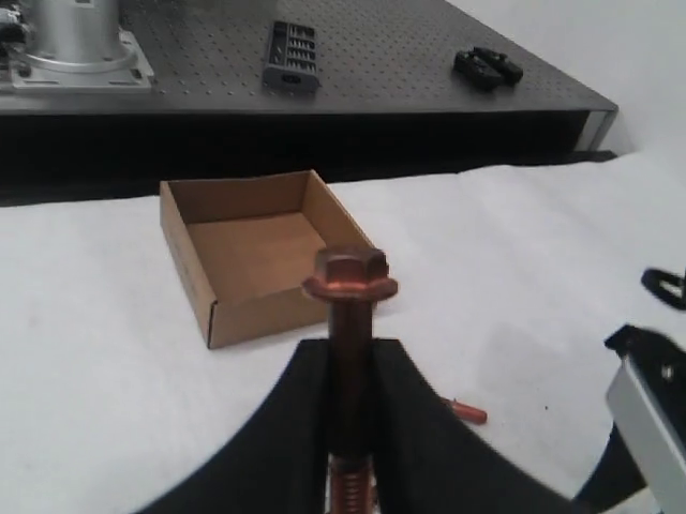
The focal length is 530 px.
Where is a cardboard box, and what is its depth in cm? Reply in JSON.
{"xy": [243, 236], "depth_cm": 48.9}
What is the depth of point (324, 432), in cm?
9.8
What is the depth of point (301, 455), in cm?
7.3
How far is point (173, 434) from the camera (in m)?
0.333
